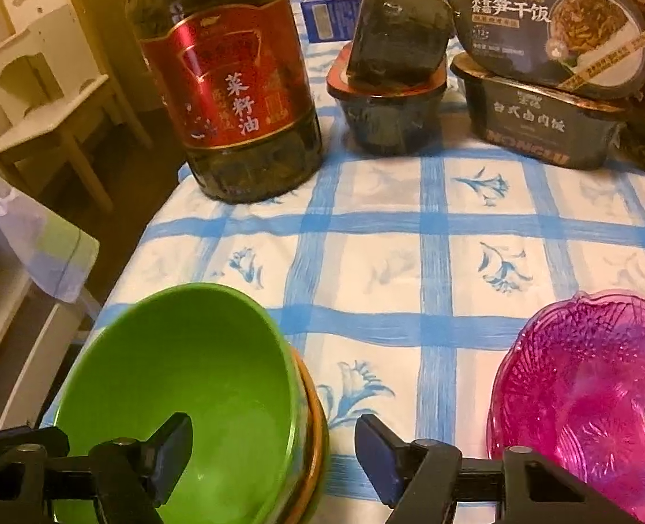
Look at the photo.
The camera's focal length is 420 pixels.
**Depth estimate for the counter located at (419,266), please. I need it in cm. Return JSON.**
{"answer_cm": 35.6}

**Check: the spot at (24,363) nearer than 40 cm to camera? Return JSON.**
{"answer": false}

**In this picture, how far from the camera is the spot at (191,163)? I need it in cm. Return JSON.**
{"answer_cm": 46.4}

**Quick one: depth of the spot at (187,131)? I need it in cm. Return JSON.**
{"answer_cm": 41.5}

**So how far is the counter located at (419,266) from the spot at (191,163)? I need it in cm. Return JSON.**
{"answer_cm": 27.6}

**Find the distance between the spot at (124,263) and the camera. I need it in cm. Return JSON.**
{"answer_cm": 116.7}

